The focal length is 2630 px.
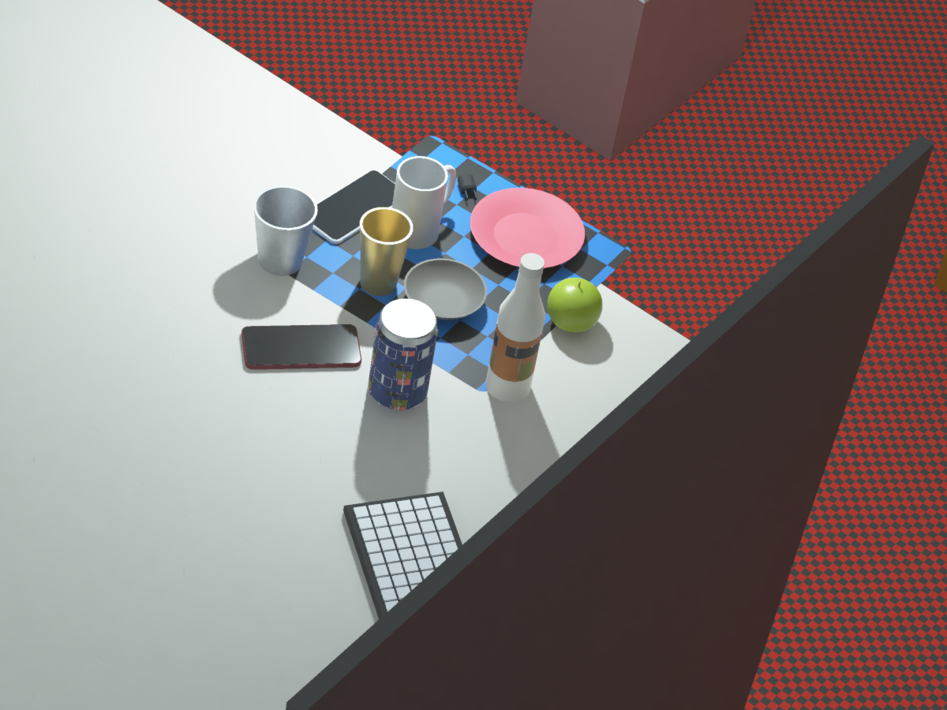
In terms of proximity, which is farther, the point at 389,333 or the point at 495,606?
the point at 389,333

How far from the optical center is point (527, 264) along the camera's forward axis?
3.31 meters

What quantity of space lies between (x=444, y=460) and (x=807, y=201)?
1798mm

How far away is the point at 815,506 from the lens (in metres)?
4.45

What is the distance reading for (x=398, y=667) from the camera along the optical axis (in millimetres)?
2594

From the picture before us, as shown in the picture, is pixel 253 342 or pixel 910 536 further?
pixel 910 536

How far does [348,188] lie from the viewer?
3.69 meters

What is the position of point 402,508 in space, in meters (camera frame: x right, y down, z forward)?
(-0.089, 0.192, 3.286)

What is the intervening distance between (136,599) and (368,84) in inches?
81.84

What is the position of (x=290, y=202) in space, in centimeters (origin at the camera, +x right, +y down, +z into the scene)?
(-24.8, -20.7, 355.7)

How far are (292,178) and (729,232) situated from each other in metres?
1.40

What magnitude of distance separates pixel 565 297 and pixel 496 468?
28.0cm

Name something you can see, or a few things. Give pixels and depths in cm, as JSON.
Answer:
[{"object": "mug", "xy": [423, 196], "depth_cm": 356.4}, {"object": "plate", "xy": [527, 226], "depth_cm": 368.8}]

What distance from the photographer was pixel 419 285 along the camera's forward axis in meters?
3.57

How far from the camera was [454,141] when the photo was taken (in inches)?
195.97

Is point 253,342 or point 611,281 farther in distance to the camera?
point 611,281

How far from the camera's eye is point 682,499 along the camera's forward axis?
10.119 ft

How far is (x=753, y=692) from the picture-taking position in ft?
13.66
